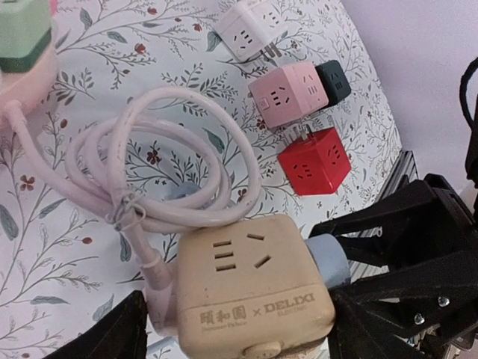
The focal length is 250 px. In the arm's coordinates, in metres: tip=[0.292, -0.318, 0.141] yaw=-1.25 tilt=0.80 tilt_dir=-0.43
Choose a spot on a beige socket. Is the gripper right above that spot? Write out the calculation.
Beige socket: at (255, 301)
Spot straight below the gripper: (237, 308)
Error right in the picture ≈ -0.004 m
Error up in the picture ≈ 0.009 m
Picture right, in the arm's axes = (cos(yaw), sin(yaw)) = (cos(-1.25), sin(-1.25)) = (0.315, -0.949)
Picture up, in the arm's axes = (-sin(yaw), cos(yaw)) = (0.949, 0.315)
Move = error right × picture right + error up × picture up = -0.004 × (0.315, -0.949) + 0.009 × (0.949, 0.315) = (0.007, 0.007) m
New position = tip + move = (0.292, -0.318) + (0.007, 0.007) = (0.299, -0.311) m
Distance to move = √(0.007² + 0.007²) = 0.010 m
Lined up (within 0.02 m)? 0.010 < 0.02, so yes
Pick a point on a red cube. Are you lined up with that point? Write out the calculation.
Red cube: at (316, 164)
Spot straight below the gripper: (237, 308)
Error right in the picture ≈ 0.165 m
Error up in the picture ≈ 0.086 m
Picture right, in the arm's axes = (cos(yaw), sin(yaw)) = (cos(-1.25), sin(-1.25)) = (0.315, -0.949)
Picture up, in the arm's axes = (-sin(yaw), cos(yaw)) = (0.949, 0.315)
Move = error right × picture right + error up × picture up = 0.165 × (0.315, -0.949) + 0.086 × (0.949, 0.315) = (0.134, -0.129) m
New position = tip + move = (0.292, -0.318) + (0.134, -0.129) = (0.426, -0.447) m
Distance to move = √(0.134² + (-0.129)²) = 0.186 m
Lined up (within 0.02 m)? 0.186 ≥ 0.02, so no
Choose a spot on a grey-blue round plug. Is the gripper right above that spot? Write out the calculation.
Grey-blue round plug: at (326, 250)
Spot straight below the gripper: (237, 308)
Error right in the picture ≈ 0.040 m
Error up in the picture ≈ 0.020 m
Picture right, in the arm's axes = (cos(yaw), sin(yaw)) = (cos(-1.25), sin(-1.25)) = (0.315, -0.949)
Picture up, in the arm's axes = (-sin(yaw), cos(yaw)) = (0.949, 0.315)
Move = error right × picture right + error up × picture up = 0.040 × (0.315, -0.949) + 0.020 × (0.949, 0.315) = (0.032, -0.032) m
New position = tip + move = (0.292, -0.318) + (0.032, -0.032) = (0.324, -0.350) m
Distance to move = √(0.032² + (-0.032)²) = 0.045 m
Lined up (within 0.02 m)? 0.045 ≥ 0.02, so no
